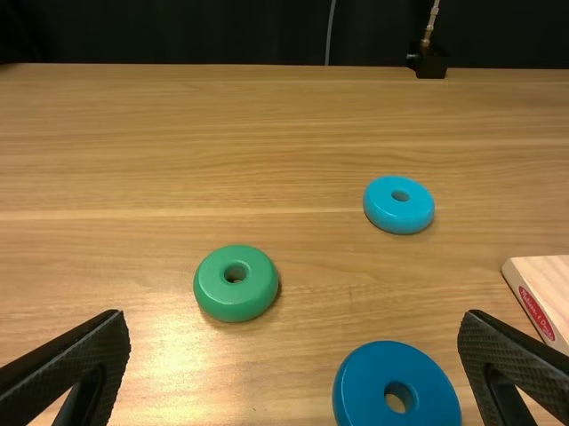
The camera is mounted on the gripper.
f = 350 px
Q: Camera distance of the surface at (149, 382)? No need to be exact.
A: About 0.20 m.
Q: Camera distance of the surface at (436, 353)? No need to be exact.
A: About 0.22 m.
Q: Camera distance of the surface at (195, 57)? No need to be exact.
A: About 0.58 m.
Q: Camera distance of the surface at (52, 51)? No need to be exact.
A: About 0.57 m.
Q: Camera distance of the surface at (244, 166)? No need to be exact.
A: About 0.36 m.
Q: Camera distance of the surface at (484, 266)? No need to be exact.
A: About 0.27 m.
